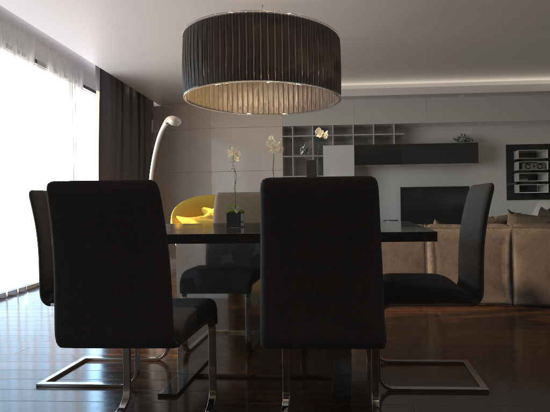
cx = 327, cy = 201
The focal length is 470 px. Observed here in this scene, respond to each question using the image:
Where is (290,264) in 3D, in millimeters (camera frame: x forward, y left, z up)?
(1517, 116, -202)

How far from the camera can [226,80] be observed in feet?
6.78

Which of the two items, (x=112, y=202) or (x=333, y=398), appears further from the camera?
(x=333, y=398)

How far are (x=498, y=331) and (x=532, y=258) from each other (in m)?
0.90

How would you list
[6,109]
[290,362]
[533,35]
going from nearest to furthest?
1. [290,362]
2. [6,109]
3. [533,35]

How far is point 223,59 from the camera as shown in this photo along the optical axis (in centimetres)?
206

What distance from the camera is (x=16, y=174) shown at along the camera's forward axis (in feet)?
15.4

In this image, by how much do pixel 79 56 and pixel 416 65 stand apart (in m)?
4.23

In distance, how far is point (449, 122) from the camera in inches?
290

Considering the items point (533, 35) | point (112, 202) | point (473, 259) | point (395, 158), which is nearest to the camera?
point (112, 202)

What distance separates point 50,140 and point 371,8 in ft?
12.6

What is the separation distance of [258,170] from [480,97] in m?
3.66

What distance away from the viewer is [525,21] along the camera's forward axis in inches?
169

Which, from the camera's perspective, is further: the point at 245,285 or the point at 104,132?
the point at 104,132

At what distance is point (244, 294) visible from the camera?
240 cm

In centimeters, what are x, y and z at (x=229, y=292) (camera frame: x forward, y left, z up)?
(240, 50, -46)

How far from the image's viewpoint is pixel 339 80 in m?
2.36

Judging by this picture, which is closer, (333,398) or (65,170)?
(333,398)

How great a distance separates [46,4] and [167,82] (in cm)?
251

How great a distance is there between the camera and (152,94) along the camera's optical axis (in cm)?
695

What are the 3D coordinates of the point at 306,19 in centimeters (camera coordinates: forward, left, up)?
(213, 9, 82)

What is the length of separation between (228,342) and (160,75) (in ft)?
14.8

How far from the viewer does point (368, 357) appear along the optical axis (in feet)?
8.78
